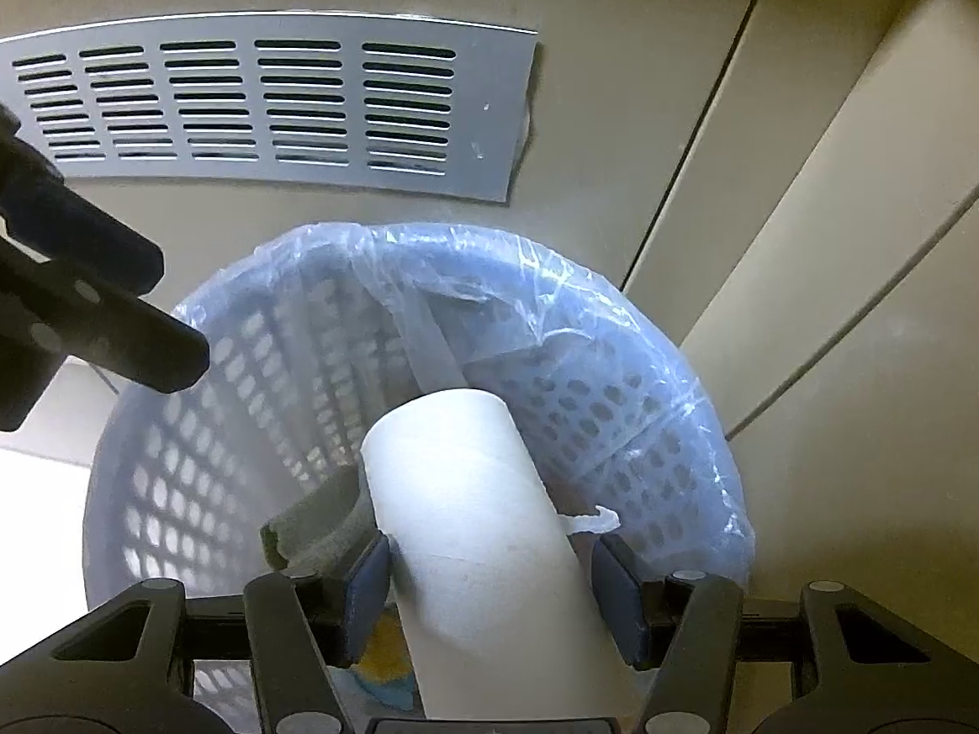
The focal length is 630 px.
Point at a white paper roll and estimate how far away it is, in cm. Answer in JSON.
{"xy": [505, 631], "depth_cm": 11.9}
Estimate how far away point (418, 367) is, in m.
0.280
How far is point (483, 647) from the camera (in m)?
0.118
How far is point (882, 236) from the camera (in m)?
0.148
